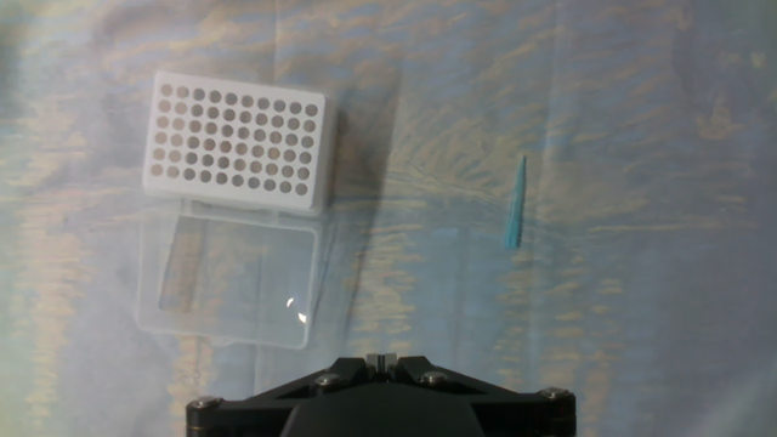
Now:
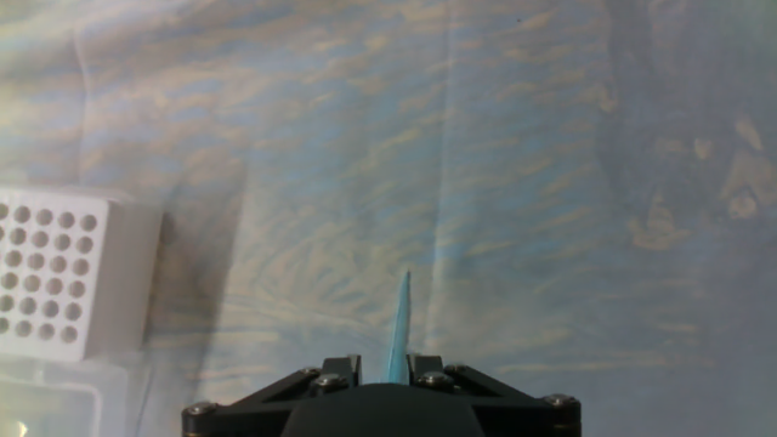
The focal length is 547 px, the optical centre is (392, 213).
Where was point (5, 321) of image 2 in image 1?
[256, 179]
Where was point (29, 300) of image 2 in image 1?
[272, 165]
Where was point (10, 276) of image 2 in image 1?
[258, 147]
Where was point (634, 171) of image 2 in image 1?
[703, 78]
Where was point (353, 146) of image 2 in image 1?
[483, 57]
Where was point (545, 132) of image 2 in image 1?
[634, 46]
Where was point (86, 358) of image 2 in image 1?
[313, 207]
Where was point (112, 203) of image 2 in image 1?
[325, 97]
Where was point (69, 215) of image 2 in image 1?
[297, 104]
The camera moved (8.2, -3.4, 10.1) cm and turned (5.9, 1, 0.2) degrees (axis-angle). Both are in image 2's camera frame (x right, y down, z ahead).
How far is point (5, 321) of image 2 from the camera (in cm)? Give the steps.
In image 1: (256, 179)
Lens distortion: small
Corrected for the turn = (256, 179) rotated by (-5.9, -1, -0.2) degrees = (246, 236)
Parallax in x = 246 - 5 = 241 px
Pixels from centre = 246 - 392 = -146 px
Depth = (focal length * move right - pixels from centre * move ahead) / parallax = (547 * 8.2 - (-146) * 10.1) / 241 = (4485.4 - (-1474.6)) / 241 = 5960 / 241 = 24.7 cm
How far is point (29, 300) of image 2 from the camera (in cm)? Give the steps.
In image 1: (272, 165)
Lens distortion: small
Corrected for the turn = (272, 165) rotated by (-5.9, -1, -0.2) degrees = (262, 222)
Parallax in x = 262 - 29 = 233 px
Pixels from centre = 262 - 392 = -130 px
Depth = (focal length * move right - pixels from centre * move ahead) / parallax = (547 * 8.2 - (-130) * 10.1) / 233 = (4485.4 - (-1313)) / 233 = 5798.4 / 233 = 24.9 cm
